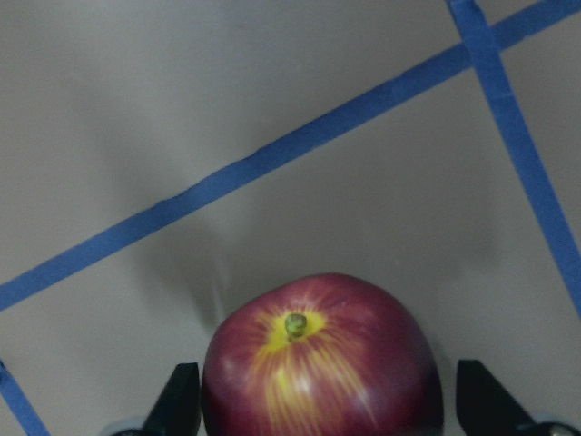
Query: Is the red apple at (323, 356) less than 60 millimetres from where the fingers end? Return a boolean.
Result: True
